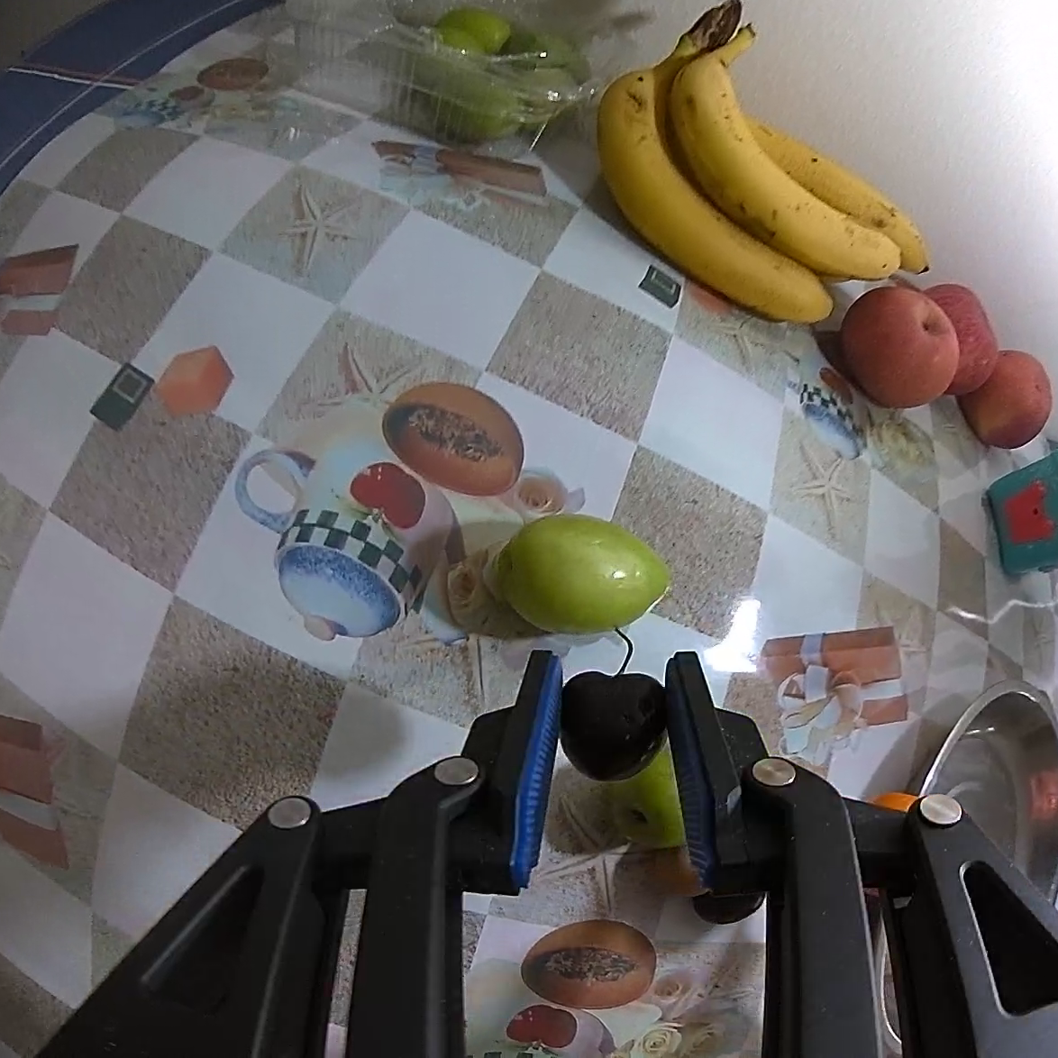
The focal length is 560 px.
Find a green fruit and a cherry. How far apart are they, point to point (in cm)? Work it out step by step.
Green fruit: pixel (570, 571), depth ≈ 16.0 cm
Cherry: pixel (384, 486), depth ≈ 17.9 cm
Offset in the image plane ≈ 7.1 cm
Depth offset = 17.9 − 16.0 = 1.9 cm
Total distance = √(offset in the image plane² + depth offset²) = √(7.1² + 1.9²) = 7.3 cm
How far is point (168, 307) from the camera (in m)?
0.156
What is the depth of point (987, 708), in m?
0.245
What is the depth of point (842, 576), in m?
0.249
